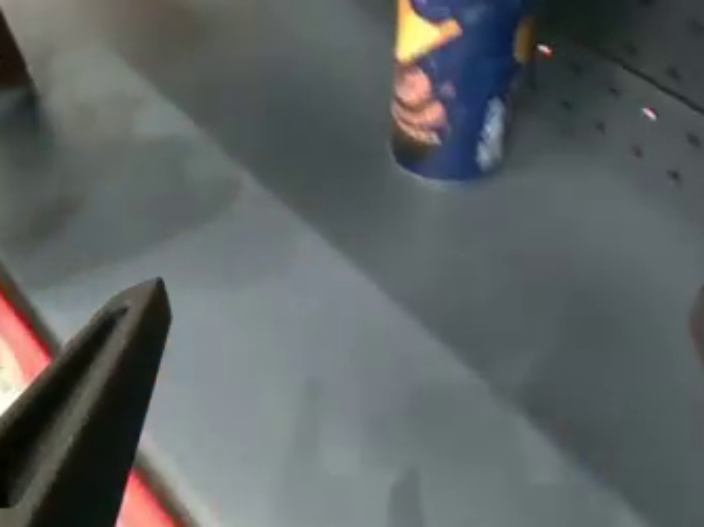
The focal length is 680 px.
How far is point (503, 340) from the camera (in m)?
0.329
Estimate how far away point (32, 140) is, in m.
0.405
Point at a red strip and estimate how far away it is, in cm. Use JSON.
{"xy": [34, 346], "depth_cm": 32.2}
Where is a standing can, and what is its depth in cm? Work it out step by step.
Location: (459, 55)
Opposite edges: (395, 63), (520, 66)
Size in pixels = √((520 - 395)² + (66 - 63)²) = 125 px
Actual size ≈ 5.8 cm
Depth = focal length · actual size / size in pixels = 680 · 5.8 / 125 = 31.6 cm
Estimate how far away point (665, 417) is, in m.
0.310
